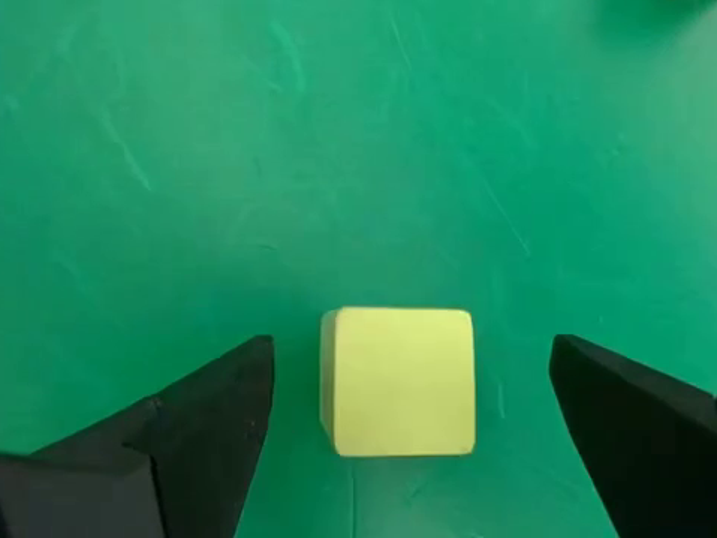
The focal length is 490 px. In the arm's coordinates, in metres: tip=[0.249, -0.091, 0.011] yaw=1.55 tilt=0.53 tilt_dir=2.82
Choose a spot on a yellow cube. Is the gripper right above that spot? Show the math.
Yellow cube: at (400, 379)
Spot straight below the gripper: (413, 352)
Error right in the picture ~ -0.006 m
Error up in the picture ~ -0.005 m
Picture right, in the arm's axes = (cos(yaw), sin(yaw)) = (cos(1.55), sin(1.55)) = (0.021, 1.000)
Picture up, in the arm's axes = (-sin(yaw), cos(yaw)) = (-1.000, 0.021)
Move = error right * picture right + error up * picture up = -0.006 * (0.021, 1.000) + (-0.005) * (-1.000, 0.021) = (0.005, -0.006) m
New position = tip + move = (0.249, -0.091) + (0.005, -0.006) = (0.254, -0.097) m
Distance to move = sqrt(0.005**2 + (-0.006)**2) = 0.008 m
Lined up (within 0.02 m)? 0.008 < 0.02, so yes
